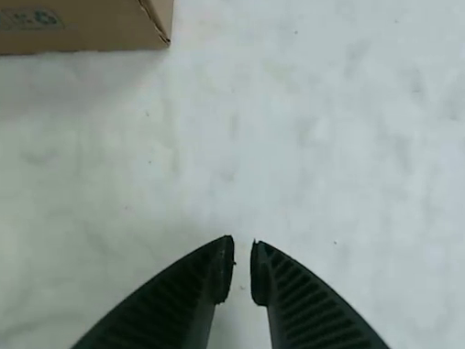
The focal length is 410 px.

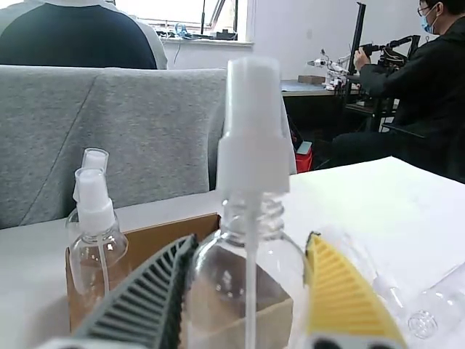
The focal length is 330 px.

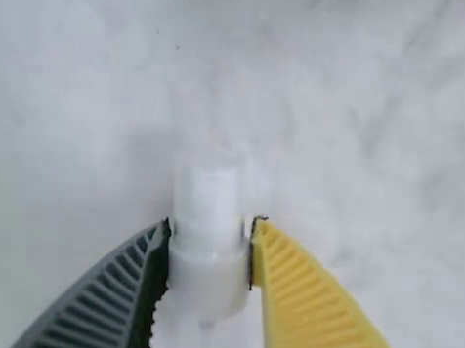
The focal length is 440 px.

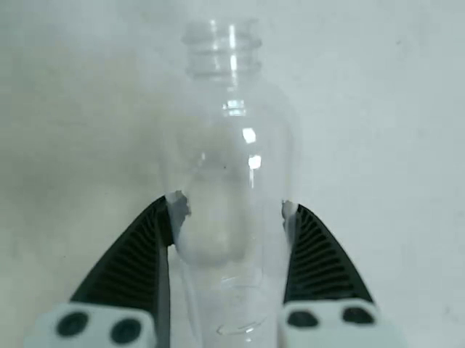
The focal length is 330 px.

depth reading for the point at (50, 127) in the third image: 15 cm.
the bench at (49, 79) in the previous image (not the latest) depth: 15 cm.
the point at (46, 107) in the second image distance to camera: 39 cm.
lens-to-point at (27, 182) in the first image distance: 18 cm.
